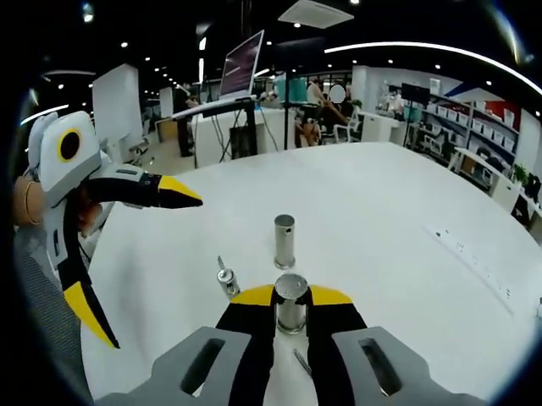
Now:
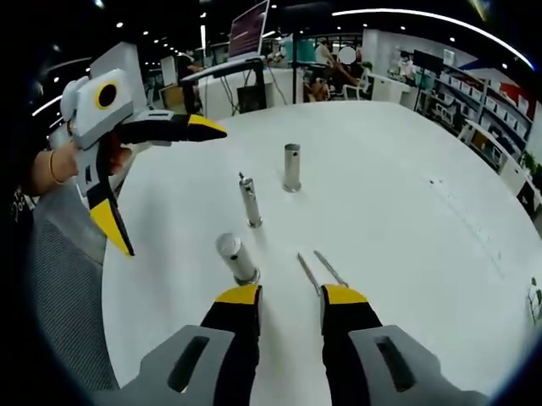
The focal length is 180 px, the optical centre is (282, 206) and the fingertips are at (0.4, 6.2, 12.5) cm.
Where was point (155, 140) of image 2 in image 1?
[125, 202]
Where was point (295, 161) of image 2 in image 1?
[289, 239]
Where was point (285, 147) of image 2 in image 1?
[276, 220]
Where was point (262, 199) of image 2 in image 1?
[248, 281]
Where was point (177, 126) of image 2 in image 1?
[146, 190]
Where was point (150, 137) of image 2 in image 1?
[119, 198]
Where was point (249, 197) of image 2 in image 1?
[229, 292]
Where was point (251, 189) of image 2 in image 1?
[233, 285]
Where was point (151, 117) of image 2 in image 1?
[118, 174]
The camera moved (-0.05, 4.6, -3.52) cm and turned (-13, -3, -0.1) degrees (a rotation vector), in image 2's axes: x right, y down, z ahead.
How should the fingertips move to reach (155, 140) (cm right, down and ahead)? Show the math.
Match in image 1: (125, 202)
Lens distortion: too large to triangulate
Estimated depth ≈ 16.1 cm
Right of the camera ≈ -15.0 cm
Down from the camera ≈ -7.7 cm
Offset = (right, down, depth) − fingertips = (-15.0, -7.7, 16.1) − (0.4, 6.2, 12.5) = (-15.4, -13.9, 3.6) cm
Would the fingertips close on that exact spot? no
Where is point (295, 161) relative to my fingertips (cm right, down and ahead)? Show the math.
Match in image 1: (289, 239)
Lens distortion: small
Without the rotation = (289, 239) rotated by (13, 3, 0.1) degrees = (298, 198)
Disparity in y = 198 − 161 = 37 px
Pixels from centre = 198 − 206 = -8 px
Depth = (focal length × move down − pixels from centre × move ahead) / disparity = (180 × 4.6 − (-8) × (-3.52)) / 37 = (828 − 28.16) / 37 = 799.84 / 37 = 21.6 cm
Right of the camera = (x − centre x) × depth / focal length = (295 − 282) × 21.6 / 180 = 1.6 cm
Down from the camera = (y − centre y) × depth / focal length = (161 − 206) × 21.6 / 180 = -5.4 cm
Offset = (right, down, depth) − fingertips = (1.6, -5.4, 21.6) − (0.4, 6.2, 12.5) = (1.2, -11.6, 9.1) cm
Would the fingertips close on that exact spot? no
